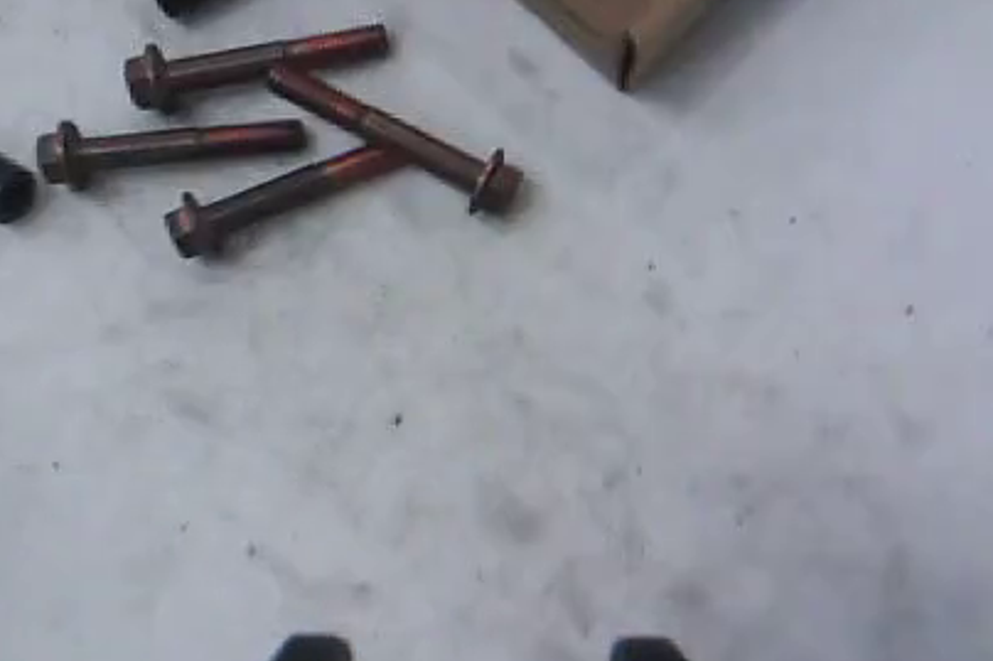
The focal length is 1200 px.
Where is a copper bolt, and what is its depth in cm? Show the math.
Position in the image: (197, 227)
Edge pixels: (171, 232), (390, 173)
Size in the image = √((390 − 171)² + (232 − 173)²) = 227 px
Actual size ≈ 6.2 cm
Distance = focal length × actual size ÷ size in the image = 1200 × 6.2 ÷ 227 = 32.8 cm
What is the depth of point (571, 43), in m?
0.33
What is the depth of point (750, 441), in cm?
32.2
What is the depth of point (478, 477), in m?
0.33
